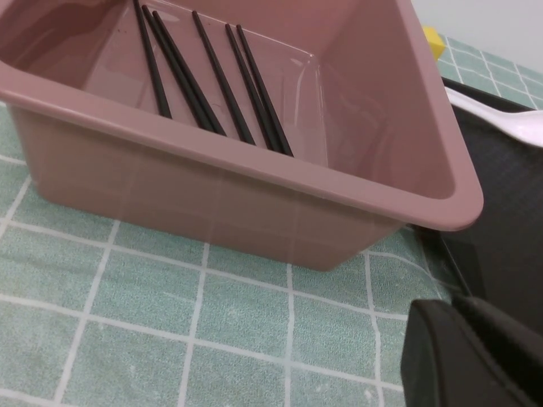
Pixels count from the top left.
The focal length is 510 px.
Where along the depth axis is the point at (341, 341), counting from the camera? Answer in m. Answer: 0.265m from the camera.
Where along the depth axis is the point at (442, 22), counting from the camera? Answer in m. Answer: 0.612m from the camera.
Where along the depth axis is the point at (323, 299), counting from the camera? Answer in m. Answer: 0.279m from the camera.
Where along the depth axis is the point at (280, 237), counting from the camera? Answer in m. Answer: 0.257m from the camera.
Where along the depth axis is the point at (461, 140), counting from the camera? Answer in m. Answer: 0.265m from the camera.
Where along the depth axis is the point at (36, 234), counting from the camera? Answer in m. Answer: 0.239m from the camera.
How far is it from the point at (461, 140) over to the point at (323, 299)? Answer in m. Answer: I'd say 0.110m.
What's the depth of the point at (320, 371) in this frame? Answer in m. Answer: I'd estimate 0.249m.
